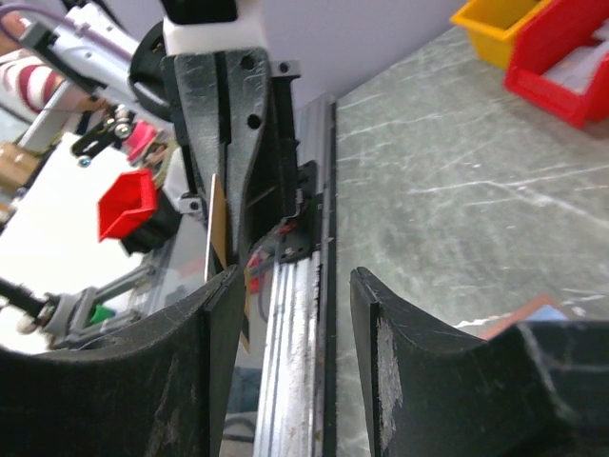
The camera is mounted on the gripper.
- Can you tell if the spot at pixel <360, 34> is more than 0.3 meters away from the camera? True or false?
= true
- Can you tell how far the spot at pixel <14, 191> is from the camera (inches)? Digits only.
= 100.3
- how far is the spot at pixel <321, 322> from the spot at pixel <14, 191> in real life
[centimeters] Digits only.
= 292.6
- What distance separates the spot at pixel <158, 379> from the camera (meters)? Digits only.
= 0.065
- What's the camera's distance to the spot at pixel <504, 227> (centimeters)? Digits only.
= 39.9
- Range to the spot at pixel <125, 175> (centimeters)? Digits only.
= 90.6
